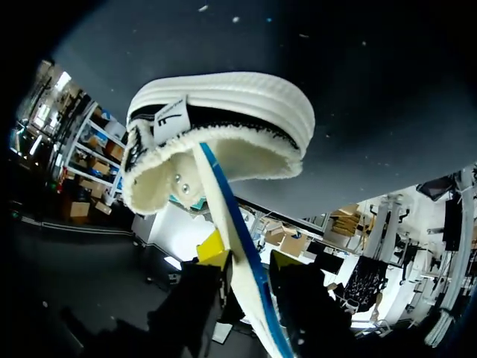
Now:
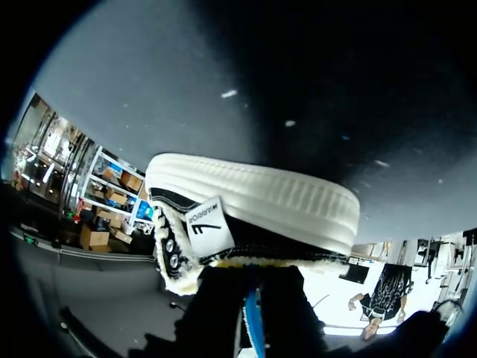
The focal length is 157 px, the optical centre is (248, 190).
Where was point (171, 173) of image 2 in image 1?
[153, 92]
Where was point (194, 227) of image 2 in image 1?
[159, 121]
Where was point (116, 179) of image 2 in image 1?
[101, 148]
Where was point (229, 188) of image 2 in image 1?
[194, 88]
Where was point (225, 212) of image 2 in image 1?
[187, 103]
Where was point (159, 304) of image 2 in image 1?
[135, 280]
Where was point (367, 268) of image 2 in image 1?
[341, 260]
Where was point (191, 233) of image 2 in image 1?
[156, 127]
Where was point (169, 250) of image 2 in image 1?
[133, 152]
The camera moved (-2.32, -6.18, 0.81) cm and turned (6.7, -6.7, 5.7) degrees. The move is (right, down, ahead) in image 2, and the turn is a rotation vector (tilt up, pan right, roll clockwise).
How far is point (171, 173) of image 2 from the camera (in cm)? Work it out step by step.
Same point in image 1: (153, 92)
Lens distortion: too large to triangulate
Depth by eye ≈ 12.8 cm
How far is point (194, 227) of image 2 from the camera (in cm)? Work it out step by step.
Same point in image 1: (159, 121)
Lens distortion: too large to triangulate
Depth by eye ≈ 10.6 cm
